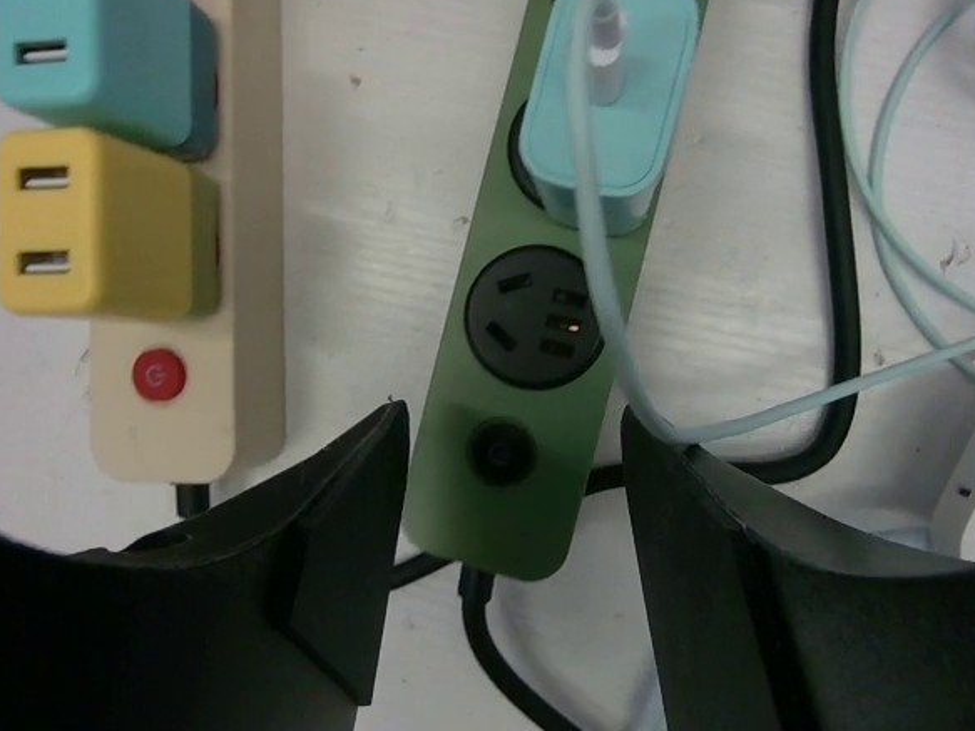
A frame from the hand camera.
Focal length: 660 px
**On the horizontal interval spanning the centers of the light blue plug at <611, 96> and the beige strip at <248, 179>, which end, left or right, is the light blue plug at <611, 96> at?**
right

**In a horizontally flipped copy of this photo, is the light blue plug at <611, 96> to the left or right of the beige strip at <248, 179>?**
left

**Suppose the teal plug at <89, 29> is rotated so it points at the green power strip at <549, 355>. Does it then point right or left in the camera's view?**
right

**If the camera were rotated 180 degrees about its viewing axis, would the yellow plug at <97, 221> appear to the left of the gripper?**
no

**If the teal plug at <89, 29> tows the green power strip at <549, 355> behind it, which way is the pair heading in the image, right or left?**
left

